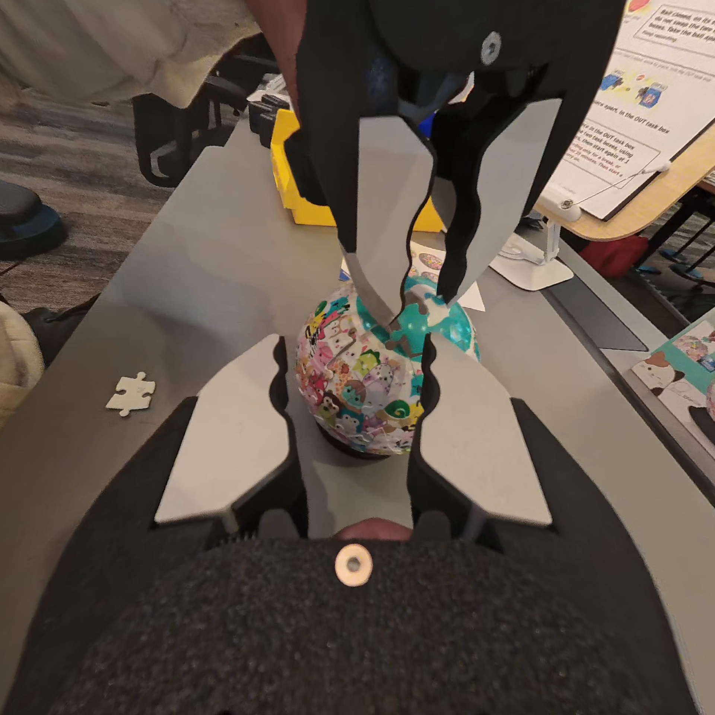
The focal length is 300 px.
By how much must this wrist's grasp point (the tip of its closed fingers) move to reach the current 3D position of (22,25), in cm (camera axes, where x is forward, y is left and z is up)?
(1.2, 17.3, 16.2)

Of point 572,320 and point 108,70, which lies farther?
point 572,320

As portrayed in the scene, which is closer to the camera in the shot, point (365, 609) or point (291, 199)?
point (365, 609)

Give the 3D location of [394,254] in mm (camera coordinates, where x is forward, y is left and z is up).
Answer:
(118, -14, 41)

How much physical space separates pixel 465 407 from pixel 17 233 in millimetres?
1857

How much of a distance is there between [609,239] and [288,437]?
45.3cm

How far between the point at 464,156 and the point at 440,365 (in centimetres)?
7.6

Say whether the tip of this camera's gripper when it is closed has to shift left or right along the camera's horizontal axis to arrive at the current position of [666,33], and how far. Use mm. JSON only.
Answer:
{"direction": "right", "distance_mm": 345}

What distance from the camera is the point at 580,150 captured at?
1.229 feet

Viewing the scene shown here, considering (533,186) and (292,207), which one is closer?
(533,186)

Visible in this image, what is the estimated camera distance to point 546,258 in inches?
20.38

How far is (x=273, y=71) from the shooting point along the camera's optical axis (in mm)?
1184

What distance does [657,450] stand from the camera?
1.010ft

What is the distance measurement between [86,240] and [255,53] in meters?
1.146

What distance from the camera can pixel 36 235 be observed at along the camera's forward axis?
122.1cm

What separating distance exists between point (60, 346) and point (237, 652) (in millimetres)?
433

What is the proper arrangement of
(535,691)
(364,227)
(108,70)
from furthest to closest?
1. (108,70)
2. (364,227)
3. (535,691)

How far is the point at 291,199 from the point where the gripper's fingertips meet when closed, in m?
0.376

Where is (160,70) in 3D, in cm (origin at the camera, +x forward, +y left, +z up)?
(16.9, 11.1, 16.2)

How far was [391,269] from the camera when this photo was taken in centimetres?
12.3

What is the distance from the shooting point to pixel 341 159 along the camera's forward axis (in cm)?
8.9

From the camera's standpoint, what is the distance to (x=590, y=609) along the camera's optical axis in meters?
0.048

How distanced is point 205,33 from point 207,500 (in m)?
0.216

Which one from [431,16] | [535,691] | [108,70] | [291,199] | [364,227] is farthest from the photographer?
[291,199]

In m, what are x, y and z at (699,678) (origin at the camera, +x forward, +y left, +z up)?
(0.190, -0.216, -0.203)

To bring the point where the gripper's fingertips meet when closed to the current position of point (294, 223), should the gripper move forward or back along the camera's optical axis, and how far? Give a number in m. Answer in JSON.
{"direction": "forward", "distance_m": 0.331}

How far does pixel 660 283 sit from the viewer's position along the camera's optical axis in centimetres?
222.9
